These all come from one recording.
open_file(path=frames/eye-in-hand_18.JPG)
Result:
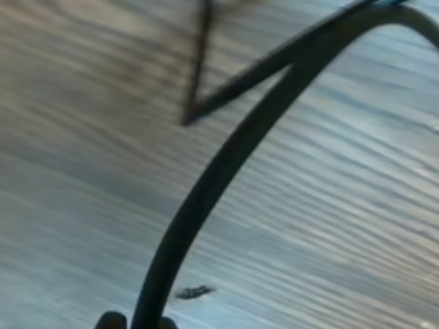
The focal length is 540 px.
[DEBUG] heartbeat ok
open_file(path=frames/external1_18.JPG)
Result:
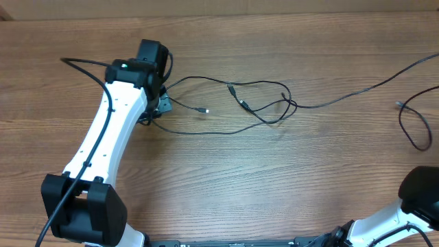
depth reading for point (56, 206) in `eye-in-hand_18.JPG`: 23.9 centimeters
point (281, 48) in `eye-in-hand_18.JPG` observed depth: 22.3 centimeters
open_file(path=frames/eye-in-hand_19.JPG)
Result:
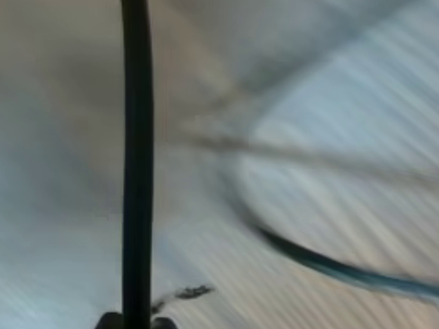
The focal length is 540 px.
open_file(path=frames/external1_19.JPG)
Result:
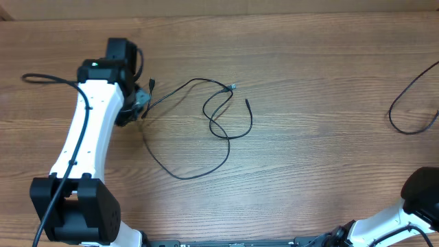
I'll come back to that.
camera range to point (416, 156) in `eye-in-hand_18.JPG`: 23.4 centimeters
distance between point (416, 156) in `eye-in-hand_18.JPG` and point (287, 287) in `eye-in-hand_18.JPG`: 7.8 centimeters
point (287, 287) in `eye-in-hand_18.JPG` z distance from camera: 25.0 centimeters
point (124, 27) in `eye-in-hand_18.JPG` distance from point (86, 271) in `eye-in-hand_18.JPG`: 11.2 centimeters
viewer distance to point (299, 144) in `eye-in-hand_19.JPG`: 23.6 centimeters
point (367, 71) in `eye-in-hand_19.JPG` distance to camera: 23.1 centimeters
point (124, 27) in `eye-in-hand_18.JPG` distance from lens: 22.0 centimeters
